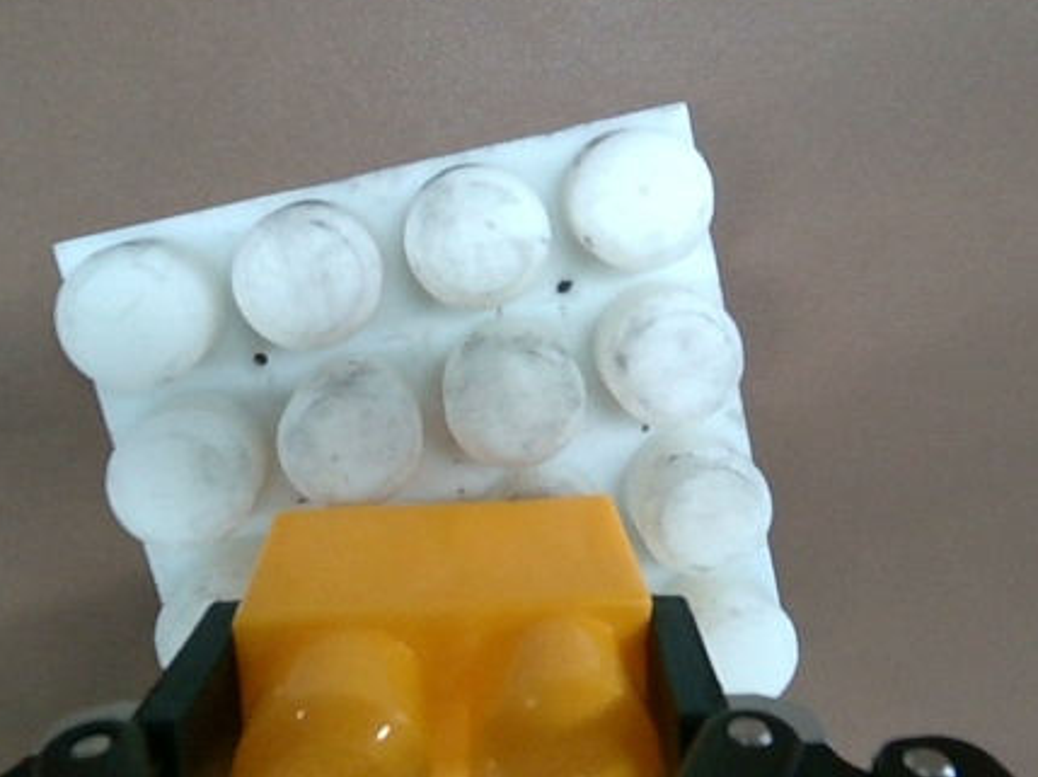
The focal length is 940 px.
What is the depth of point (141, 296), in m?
0.17
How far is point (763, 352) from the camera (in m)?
0.20
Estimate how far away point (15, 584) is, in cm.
19.1
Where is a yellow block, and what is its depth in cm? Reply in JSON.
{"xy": [431, 647], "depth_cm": 13.3}
